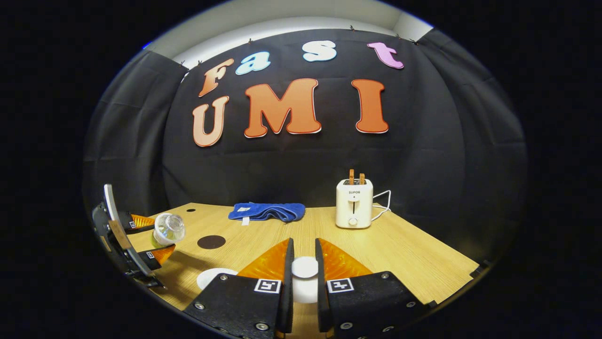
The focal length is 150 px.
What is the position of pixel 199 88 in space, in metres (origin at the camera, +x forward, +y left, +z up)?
(0.728, 0.749, 0.697)

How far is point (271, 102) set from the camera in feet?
2.170

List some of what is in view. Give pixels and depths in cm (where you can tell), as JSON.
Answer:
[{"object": "dark round coaster", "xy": [211, 242], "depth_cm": 37.8}, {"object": "white toaster", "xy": [354, 203], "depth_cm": 44.1}, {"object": "bottle", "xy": [169, 229]}, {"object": "wooden table", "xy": [404, 249], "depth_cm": 27.1}, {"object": "white teacup lid", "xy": [304, 267], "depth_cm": 10.0}, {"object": "folded blue cloth", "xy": [267, 211], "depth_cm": 61.7}]

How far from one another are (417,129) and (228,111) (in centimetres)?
97.4

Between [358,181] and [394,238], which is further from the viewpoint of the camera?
[358,181]

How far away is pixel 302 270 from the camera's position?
3.81 inches

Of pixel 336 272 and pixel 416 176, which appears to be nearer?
pixel 336 272

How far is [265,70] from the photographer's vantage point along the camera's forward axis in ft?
2.106

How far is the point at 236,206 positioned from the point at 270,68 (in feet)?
2.910

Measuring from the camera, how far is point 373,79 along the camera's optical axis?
1.749 feet

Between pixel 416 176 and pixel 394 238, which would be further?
pixel 416 176

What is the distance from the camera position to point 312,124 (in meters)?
0.644

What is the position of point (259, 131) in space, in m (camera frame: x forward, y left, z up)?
(0.689, 0.208, 0.232)

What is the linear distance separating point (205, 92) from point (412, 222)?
152.5 cm

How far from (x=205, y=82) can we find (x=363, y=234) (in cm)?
134.7

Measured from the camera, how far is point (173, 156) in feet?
2.589

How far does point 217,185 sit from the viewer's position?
0.762 m

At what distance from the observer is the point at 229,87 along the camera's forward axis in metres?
0.688
